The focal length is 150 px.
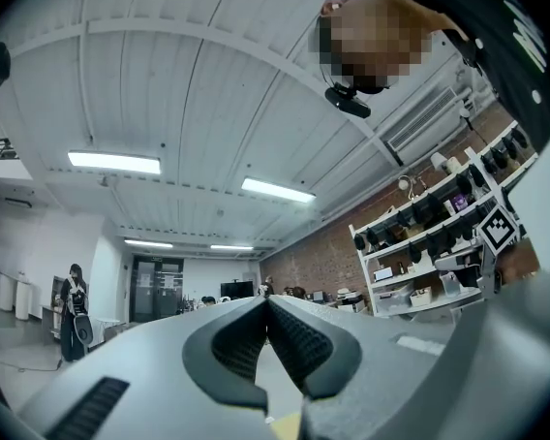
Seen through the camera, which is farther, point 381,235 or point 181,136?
point 381,235

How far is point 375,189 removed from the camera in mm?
2496

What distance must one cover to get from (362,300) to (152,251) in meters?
5.82

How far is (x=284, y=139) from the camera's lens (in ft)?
5.71

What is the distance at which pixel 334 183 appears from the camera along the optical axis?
271.4cm

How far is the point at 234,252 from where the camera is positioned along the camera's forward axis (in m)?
4.84

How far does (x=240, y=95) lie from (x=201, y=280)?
4963 millimetres

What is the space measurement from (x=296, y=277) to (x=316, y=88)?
424.9 cm

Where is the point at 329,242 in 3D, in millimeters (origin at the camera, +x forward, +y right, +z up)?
(3372, 1309, -542)

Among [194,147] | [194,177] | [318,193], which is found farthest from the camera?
[318,193]

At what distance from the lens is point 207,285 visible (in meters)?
4.30

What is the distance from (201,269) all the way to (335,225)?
14.253 feet

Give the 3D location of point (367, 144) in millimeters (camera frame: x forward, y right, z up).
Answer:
(1646, 1229, 989)

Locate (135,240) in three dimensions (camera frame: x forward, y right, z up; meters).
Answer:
(2.586, -3.285, -0.490)

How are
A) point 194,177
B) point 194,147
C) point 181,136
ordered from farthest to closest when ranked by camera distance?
point 194,177 → point 194,147 → point 181,136

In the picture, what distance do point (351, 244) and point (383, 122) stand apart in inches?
90.34

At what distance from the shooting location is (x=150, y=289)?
347.6 centimetres

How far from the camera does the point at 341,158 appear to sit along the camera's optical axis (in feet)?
7.07

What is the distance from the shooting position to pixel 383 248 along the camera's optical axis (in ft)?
6.26

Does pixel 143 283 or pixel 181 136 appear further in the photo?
pixel 143 283

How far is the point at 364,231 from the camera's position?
2.10 m

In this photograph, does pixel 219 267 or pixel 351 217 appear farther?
pixel 219 267

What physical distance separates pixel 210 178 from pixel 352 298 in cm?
318.7
